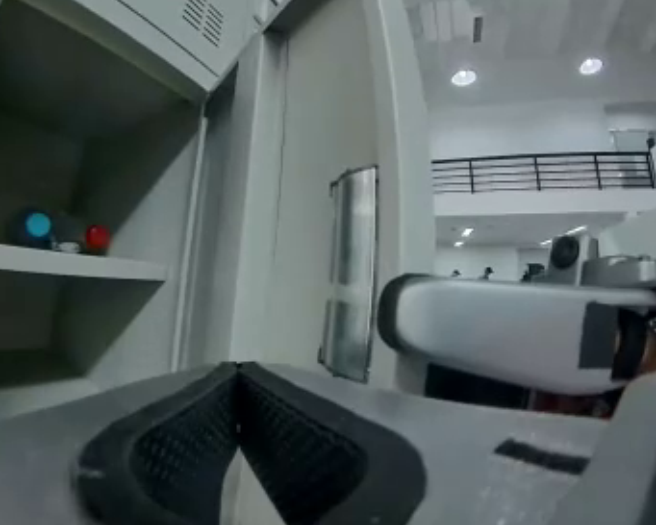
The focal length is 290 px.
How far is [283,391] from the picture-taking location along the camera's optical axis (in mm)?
94

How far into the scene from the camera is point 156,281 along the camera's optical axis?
1.039 feet

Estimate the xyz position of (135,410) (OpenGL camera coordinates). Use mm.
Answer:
(-51, -45, -68)

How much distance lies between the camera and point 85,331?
0.37 meters

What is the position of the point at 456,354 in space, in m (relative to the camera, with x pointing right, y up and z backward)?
(0.039, -0.027, -0.088)

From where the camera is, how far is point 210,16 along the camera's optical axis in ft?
0.88

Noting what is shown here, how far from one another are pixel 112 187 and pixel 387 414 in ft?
1.61

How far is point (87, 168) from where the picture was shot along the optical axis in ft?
1.36

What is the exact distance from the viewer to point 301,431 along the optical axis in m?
0.08

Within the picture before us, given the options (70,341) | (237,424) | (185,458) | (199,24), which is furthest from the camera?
(70,341)

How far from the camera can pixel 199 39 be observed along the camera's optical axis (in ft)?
0.84

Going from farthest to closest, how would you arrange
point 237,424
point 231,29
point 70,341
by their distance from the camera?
point 70,341, point 231,29, point 237,424

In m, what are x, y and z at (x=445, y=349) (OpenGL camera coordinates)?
(0.035, -0.026, -0.089)

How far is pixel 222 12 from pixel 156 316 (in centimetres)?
41.9

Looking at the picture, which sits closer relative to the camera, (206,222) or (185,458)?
(185,458)

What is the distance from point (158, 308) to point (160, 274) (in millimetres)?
45

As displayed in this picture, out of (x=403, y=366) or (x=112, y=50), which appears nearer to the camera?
(x=403, y=366)

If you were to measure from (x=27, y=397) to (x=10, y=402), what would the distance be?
0.03m

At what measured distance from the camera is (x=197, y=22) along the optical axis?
24.8cm

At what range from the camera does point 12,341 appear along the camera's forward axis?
1.111ft

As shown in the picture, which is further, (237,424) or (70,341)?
(70,341)

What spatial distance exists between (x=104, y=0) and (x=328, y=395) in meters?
0.33

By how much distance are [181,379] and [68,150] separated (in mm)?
626
